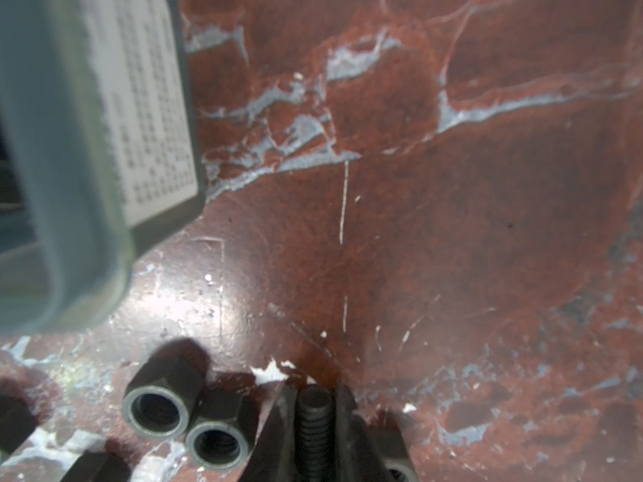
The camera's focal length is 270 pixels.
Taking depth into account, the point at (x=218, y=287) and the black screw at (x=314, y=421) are 0.048 m apart.
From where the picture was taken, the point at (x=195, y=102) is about 0.069 m away.
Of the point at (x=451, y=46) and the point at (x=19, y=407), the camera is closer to the point at (x=451, y=46).
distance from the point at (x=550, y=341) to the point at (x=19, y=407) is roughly 0.184 m
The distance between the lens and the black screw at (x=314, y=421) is 0.083 m.
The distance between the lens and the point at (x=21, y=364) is 0.089 m.
